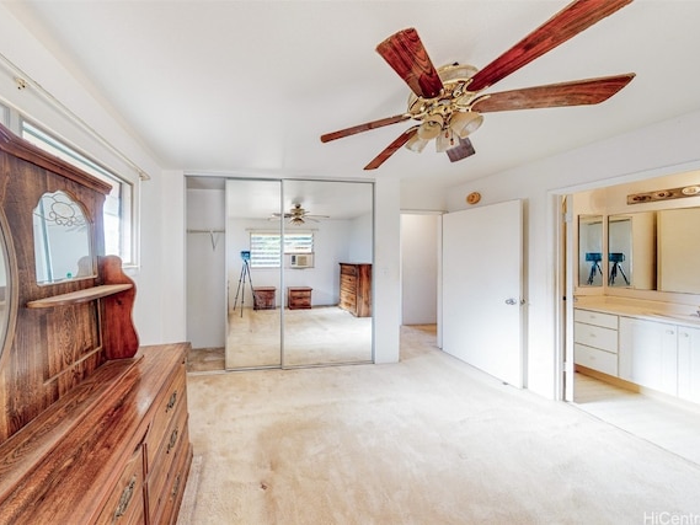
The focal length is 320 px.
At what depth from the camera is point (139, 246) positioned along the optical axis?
2.78 m

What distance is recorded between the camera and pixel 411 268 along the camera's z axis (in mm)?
6064

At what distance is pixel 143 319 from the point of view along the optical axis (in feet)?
9.14

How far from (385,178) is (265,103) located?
2.22 meters

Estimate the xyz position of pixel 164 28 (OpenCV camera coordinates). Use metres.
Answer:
(-0.78, -0.98, 1.37)

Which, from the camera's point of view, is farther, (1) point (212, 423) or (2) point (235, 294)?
(2) point (235, 294)

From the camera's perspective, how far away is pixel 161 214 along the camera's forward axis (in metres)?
3.49

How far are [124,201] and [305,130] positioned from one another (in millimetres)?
1583

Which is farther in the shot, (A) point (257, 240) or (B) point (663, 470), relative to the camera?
(A) point (257, 240)

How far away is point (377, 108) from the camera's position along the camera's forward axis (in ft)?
6.76

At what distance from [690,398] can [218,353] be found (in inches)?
190

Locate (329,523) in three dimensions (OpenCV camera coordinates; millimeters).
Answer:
(-104, 1309, 1630)

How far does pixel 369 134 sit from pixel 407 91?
2.20ft

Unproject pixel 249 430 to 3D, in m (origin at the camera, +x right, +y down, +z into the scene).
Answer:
(-0.76, 1.28, 2.46)

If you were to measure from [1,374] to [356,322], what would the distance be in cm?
361

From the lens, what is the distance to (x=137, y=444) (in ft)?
3.44

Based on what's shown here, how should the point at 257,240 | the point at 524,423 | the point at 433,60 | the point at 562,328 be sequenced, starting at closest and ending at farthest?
1. the point at 433,60
2. the point at 524,423
3. the point at 562,328
4. the point at 257,240

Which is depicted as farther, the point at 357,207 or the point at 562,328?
the point at 357,207

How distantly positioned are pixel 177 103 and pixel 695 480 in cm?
388

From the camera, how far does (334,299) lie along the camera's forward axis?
448 centimetres

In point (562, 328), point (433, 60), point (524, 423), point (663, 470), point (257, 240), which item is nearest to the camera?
point (433, 60)

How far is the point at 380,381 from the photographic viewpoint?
347 cm

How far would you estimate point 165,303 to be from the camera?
3.55 metres
